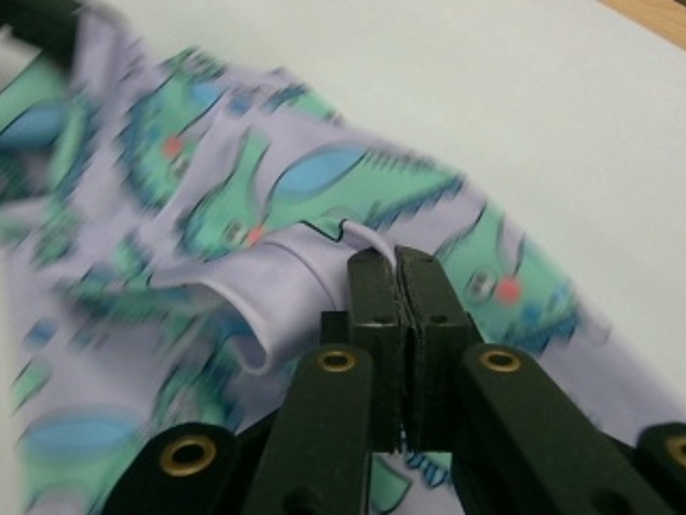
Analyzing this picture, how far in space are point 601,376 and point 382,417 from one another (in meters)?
0.111

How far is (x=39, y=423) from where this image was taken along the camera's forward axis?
157 millimetres

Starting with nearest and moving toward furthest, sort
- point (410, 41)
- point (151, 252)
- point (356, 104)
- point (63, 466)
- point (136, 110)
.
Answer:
1. point (63, 466)
2. point (151, 252)
3. point (136, 110)
4. point (356, 104)
5. point (410, 41)

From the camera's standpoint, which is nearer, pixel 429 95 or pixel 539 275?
pixel 539 275

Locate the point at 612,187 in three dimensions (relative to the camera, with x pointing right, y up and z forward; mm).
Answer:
(132, 34, 225)

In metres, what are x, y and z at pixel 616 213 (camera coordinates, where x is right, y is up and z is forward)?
(0.129, 0.021, 0.217)

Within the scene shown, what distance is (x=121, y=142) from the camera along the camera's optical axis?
0.203 m

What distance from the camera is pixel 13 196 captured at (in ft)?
0.665

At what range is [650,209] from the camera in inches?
8.64

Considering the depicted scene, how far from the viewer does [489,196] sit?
0.219 meters

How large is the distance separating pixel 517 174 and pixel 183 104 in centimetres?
16.1

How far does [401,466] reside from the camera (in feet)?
0.445

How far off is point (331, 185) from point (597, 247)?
124mm

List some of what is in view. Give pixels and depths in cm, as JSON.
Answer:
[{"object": "cloth", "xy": [163, 192], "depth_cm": 19.5}]

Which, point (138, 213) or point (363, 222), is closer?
point (363, 222)

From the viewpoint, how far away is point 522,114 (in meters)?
0.252

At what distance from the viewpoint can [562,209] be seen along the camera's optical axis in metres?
0.217

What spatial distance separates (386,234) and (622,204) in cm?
13.0
